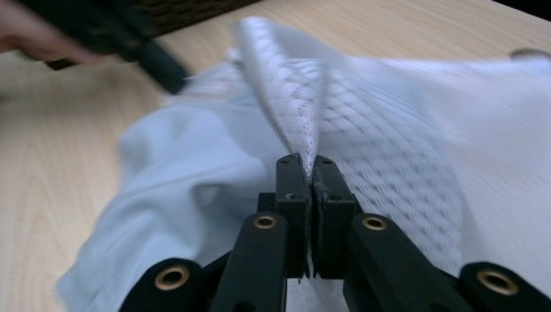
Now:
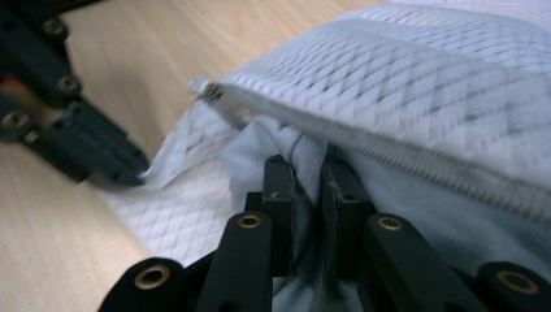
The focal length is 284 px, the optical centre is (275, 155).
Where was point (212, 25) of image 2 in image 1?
hidden
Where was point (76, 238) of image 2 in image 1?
[78, 177]
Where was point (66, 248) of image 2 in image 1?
[72, 181]
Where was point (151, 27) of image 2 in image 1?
hidden
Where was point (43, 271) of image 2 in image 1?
[58, 192]
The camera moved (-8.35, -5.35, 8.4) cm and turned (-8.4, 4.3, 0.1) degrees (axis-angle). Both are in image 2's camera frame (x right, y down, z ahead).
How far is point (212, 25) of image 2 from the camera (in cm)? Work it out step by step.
Same point in image 1: hidden, so can't triangulate
Depth: about 20.3 cm
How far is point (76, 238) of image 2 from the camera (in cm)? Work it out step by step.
Same point in image 1: (78, 177)
Lens distortion: small
With the camera's turn undone = (78, 177) rotated by (8.4, -4.3, -0.1) degrees = (45, 136)
Disparity in y = 136 - 238 = -102 px
Pixels from centre = 136 - 155 = -19 px
Depth = (focal length * move down - pixels from centre * move ahead) / disparity = (284 * (-5.35) - (-19) * 8.4) / (-102) = (-1519.4 - (-159.6)) / (-102) = -1359.8 / (-102) = 13.3 cm
